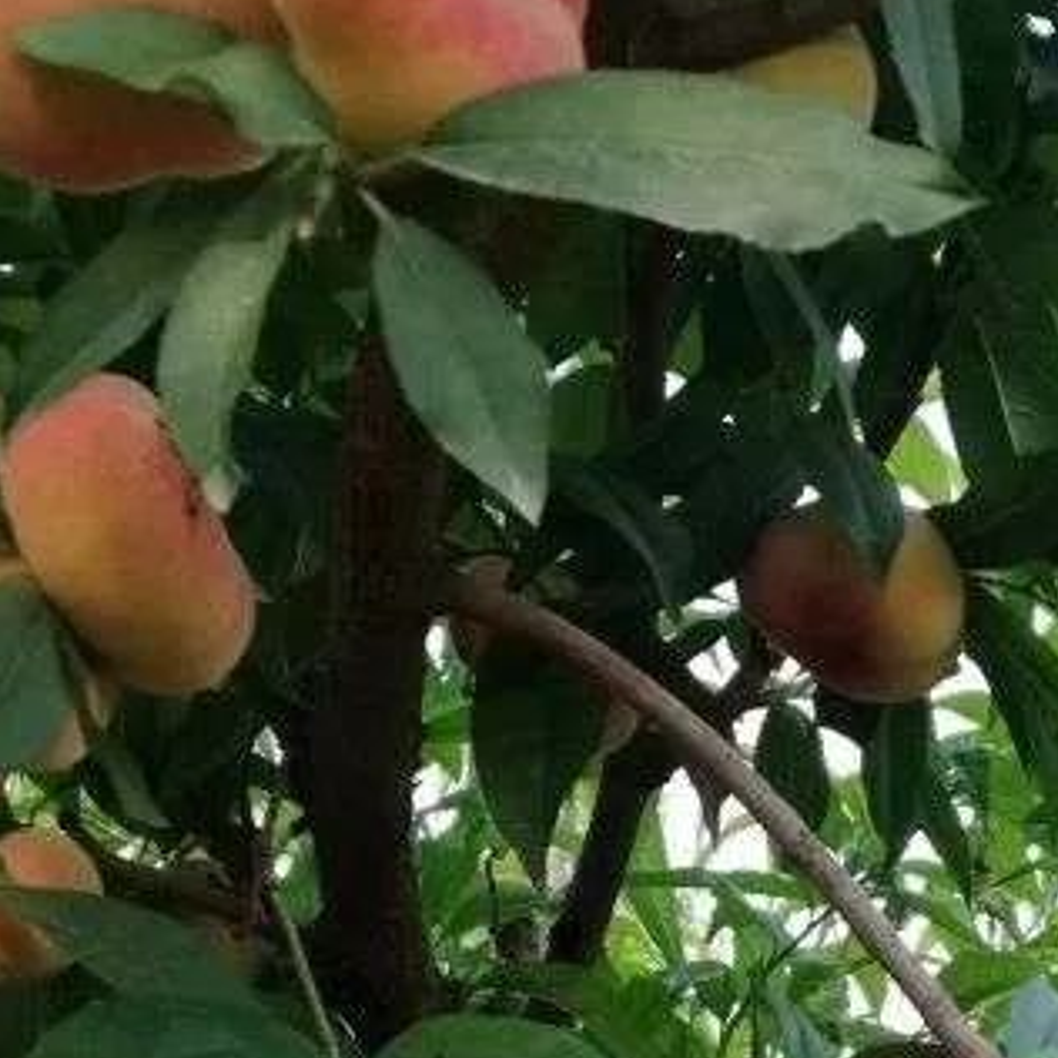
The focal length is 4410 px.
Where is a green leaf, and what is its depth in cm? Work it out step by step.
Position in the image: (698, 162)
Endpoints: (443, 128), (972, 202)
Span in the image = √((972 − 443)² + (202 − 128)²) = 534 px
Actual span ≈ 8.4 cm
Depth = focal length × actual span ÷ span in the image = 4410 × 8.4 ÷ 534 = 69.4 cm
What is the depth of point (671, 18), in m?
0.877
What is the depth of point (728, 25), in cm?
86.6
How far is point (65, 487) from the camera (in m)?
0.822
